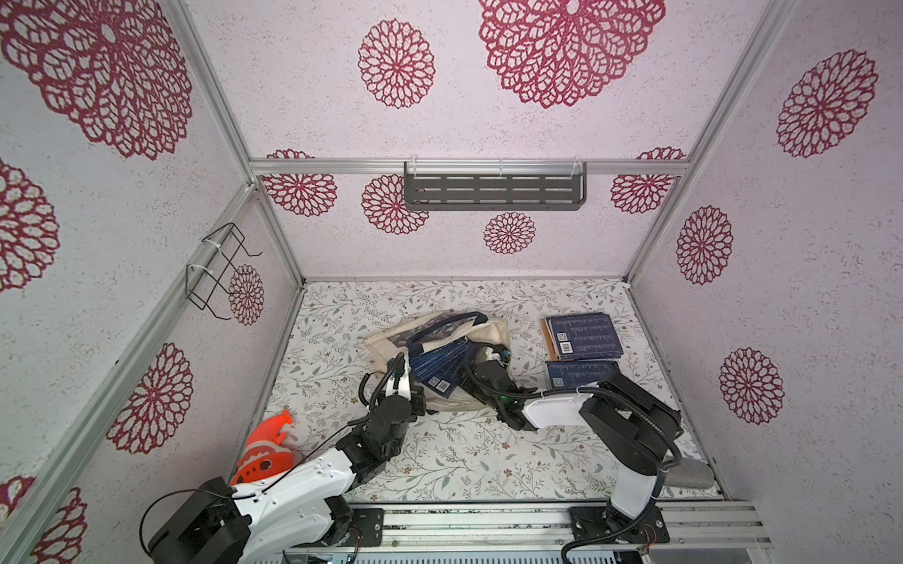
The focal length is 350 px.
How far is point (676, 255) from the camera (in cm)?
104.9
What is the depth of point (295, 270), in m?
1.213
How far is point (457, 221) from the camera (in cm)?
110.4
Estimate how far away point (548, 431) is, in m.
0.895
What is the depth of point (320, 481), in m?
0.532
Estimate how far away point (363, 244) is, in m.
1.161
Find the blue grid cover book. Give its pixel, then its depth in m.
(593, 335), 1.014 m
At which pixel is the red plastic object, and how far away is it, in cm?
(265, 457), 76.6 cm
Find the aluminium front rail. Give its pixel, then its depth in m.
(479, 528), 0.770 m
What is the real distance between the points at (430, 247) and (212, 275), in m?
0.627
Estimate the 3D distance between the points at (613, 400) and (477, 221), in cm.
72.2
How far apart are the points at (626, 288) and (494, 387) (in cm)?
77.6
